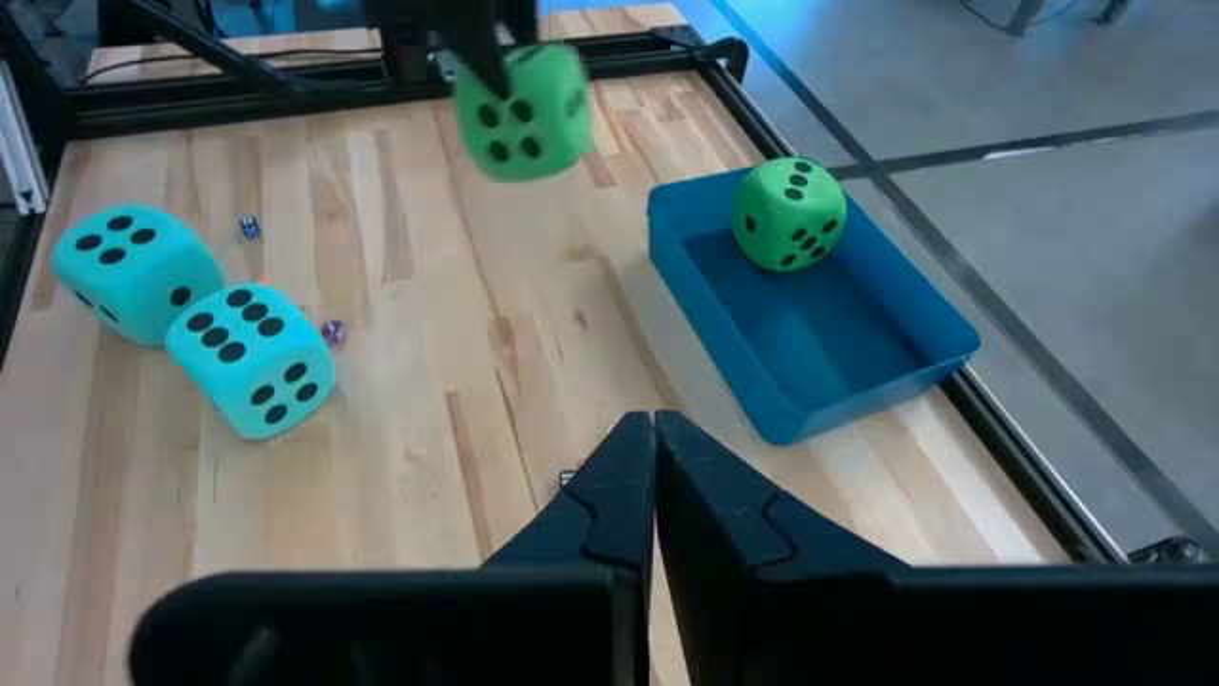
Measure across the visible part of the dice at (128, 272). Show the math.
Physical size ≈ 8.9 cm
Edge pixels: (90, 308), (183, 224)
Apparent size = √((183 − 90)² + (308 − 224)²) = 125 px
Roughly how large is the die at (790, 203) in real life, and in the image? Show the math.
Physical size ≈ 10.4 cm
Edge pixels: (790, 159), (790, 271)
Apparent size = 271 − 159 = 112 px
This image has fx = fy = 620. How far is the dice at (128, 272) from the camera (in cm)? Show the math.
Depth = focal length × physical size / apparent size = 620 × 8.9 / 125 = 44.1 cm
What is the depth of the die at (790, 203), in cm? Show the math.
Depth = focal length × physical size / apparent size = 620 × 10.4 / 112 = 57.6 cm
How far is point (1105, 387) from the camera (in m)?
1.646
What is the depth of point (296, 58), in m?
0.769
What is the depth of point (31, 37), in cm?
58.8
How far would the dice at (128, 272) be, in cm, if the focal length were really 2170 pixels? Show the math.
Depth = focal length × physical size / apparent size = 2170 × 8.9 / 125 = 154.5 cm
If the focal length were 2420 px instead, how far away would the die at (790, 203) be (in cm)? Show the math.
Depth = focal length × physical size / apparent size = 2420 × 10.4 / 112 = 224.7 cm
